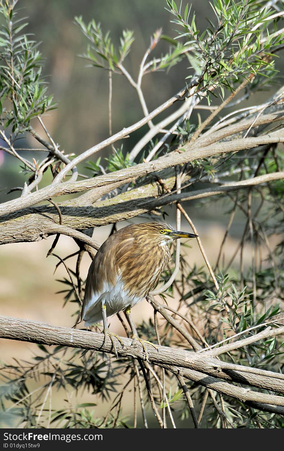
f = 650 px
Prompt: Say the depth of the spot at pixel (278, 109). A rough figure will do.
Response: Maybe 1.6 m.

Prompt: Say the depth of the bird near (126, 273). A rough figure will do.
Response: Maybe 1.5 m.

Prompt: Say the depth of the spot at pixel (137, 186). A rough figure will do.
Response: Maybe 1.6 m.

